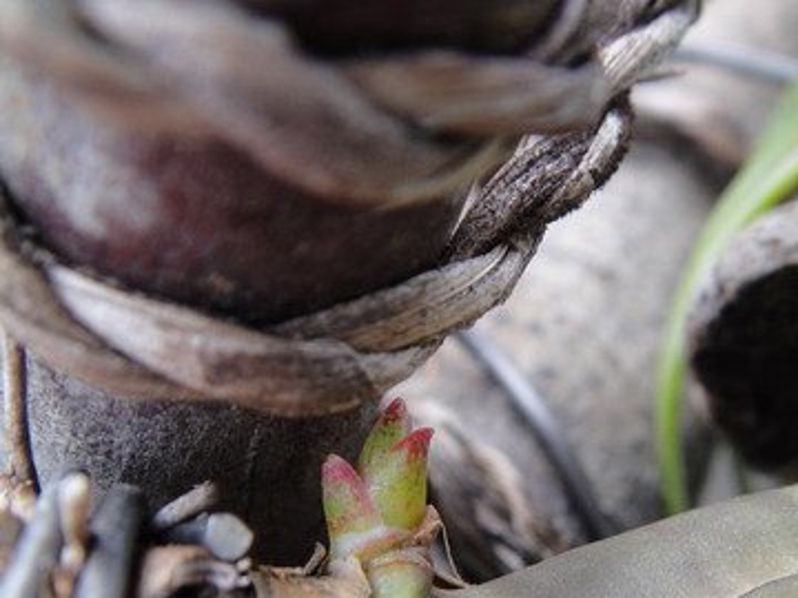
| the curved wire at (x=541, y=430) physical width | 2 millimeters |
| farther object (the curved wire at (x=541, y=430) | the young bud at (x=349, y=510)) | the curved wire |
